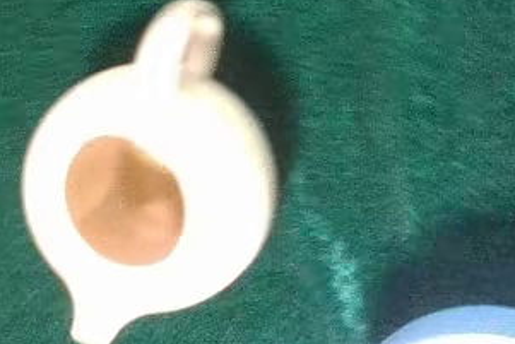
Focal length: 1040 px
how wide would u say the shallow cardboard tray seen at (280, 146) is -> The camera can't see the shallow cardboard tray from here.
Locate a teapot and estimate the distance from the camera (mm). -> (147, 197), 362mm
